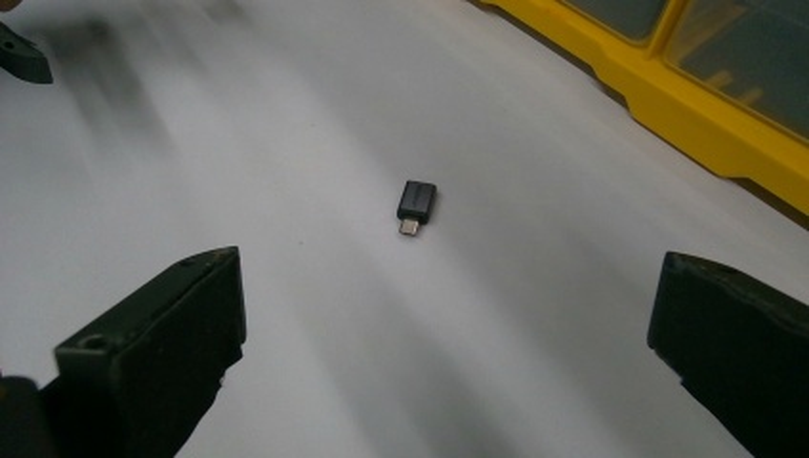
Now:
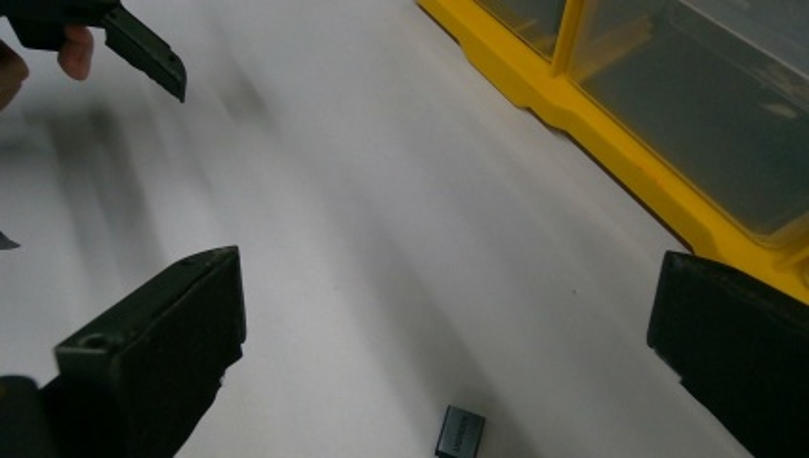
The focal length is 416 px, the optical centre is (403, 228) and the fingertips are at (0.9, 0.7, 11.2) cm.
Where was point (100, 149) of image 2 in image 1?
[96, 48]
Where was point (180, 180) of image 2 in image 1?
[177, 74]
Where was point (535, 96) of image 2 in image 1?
out of view
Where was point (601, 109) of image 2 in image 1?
out of view
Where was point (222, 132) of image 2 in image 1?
[210, 36]
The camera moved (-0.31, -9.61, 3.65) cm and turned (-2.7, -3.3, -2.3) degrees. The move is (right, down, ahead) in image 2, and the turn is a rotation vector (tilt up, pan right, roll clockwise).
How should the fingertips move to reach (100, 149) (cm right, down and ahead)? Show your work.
Same point in image 1: (96, 48)
Lens distortion: small
With the camera's turn undone = (96, 48) rotated by (2.7, 3.3, 2.3) degrees = (133, 20)
Shift in y = 20 - 149 = -129 px
Pixels from centre = 20 - 228 = -208 px
Depth = (focal length · move down - pixels from centre · move ahead) / shift = (416 · (-9.61) - (-208) · 3.65) / (-129) = (-3997.76 - (-759.2)) / (-129) = -3238.56 / (-129) = 25.1 cm
Right of the camera ≈ -18.5 cm
Down from the camera ≈ -4.8 cm
Offset = (right, down, depth) - fingertips = (-18.5, -4.8, 25.1) - (0.9, 0.7, 11.2) = (-19.4, -5.5, 13.9) cm
Would closing now pinch that exact spot? no
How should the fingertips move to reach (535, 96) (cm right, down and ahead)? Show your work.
Same point in image 1: out of view, so can't triangulate
Estimated depth ≈ 20.6 cm
Right of the camera = (x - centre x) · depth / focal length = (535 - 403) · 20.6 / 416 = 6.5 cm
Down from the camera = (y - centre y) · depth / focal length = (96 - 228) · 20.6 / 416 = -6.5 cm
Offset = (right, down, depth) - fingertips = (6.5, -6.5, 20.6) - (0.9, 0.7, 11.2) = (5.6, -7.2, 9.4) cm
Would closing now pinch that exact spot? no
